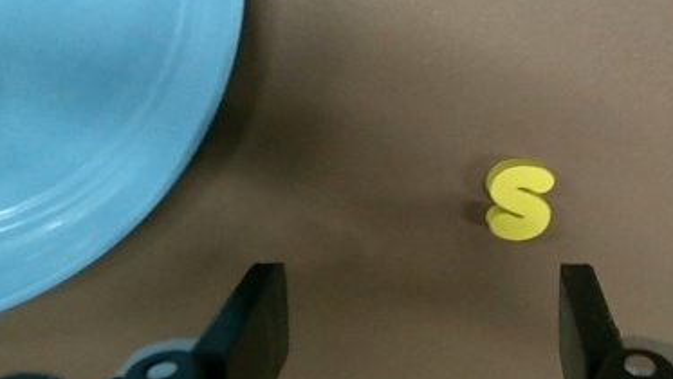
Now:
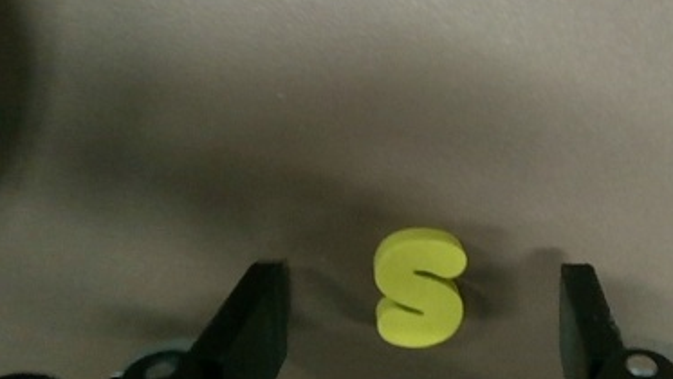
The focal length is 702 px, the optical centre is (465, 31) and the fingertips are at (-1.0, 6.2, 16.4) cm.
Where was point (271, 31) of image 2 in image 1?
[421, 17]
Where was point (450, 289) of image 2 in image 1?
[541, 201]
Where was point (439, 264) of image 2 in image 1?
[534, 183]
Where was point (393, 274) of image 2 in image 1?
[502, 189]
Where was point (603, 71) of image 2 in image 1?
[653, 50]
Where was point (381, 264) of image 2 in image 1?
[494, 182]
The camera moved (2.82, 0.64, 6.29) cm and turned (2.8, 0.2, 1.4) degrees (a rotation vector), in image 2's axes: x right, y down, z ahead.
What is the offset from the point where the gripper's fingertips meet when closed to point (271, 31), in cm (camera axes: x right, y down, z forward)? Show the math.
In image 1: (421, 17)
Lens distortion: small
With the camera's turn undone = (421, 17) rotated by (-2.8, -0.2, -1.4) degrees = (419, 52)
Shift in x = 419 - 271 = 148 px
Pixels from centre = 419 - 465 = -46 px
Depth = (focal length * move right - pixels from centre * move ahead) / shift = (702 * 2.82 - (-46) * 6.29) / 148 = (1979.64 - (-289.34)) / 148 = 2268.98 / 148 = 15.3 cm
Right of the camera = (x - centre x) * depth / focal length = (271 - 465) * 15.3 / 702 = -4.2 cm
Down from the camera = (y - centre y) * depth / focal length = (31 - 31) * 15.3 / 702 = 0.0 cm
From the fingertips = (right, down, depth) - fingertips = (-4.2, 0.0, 15.3) - (-1.0, 6.2, 16.4) = (-3.2, -6.2, -1.1) cm
Would the fingertips close on that exact spot? no
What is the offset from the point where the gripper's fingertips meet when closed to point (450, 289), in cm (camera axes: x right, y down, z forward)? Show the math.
In image 1: (541, 201)
Lens distortion: small
With the camera's turn undone = (541, 201) rotated by (-2.8, -0.2, -1.4) degrees = (544, 236)
Shift in x = 544 - 450 = 94 px
Pixels from centre = 544 - 465 = 79 px
Depth = (focal length * move right - pixels from centre * move ahead) / shift = (702 * 2.82 - 79 * 6.29) / 94 = (1979.64 - 496.91) / 94 = 1482.73 / 94 = 15.8 cm
Right of the camera = (x - centre x) * depth / focal length = (450 - 465) * 15.8 / 702 = -0.3 cm
Down from the camera = (y - centre y) * depth / focal length = (289 - 31) * 15.8 / 702 = 5.8 cm
From the fingertips = (right, down, depth) - fingertips = (-0.3, 5.8, 15.8) - (-1.0, 6.2, 16.4) = (0.7, -0.4, -0.6) cm
Would the fingertips close on that exact spot? yes
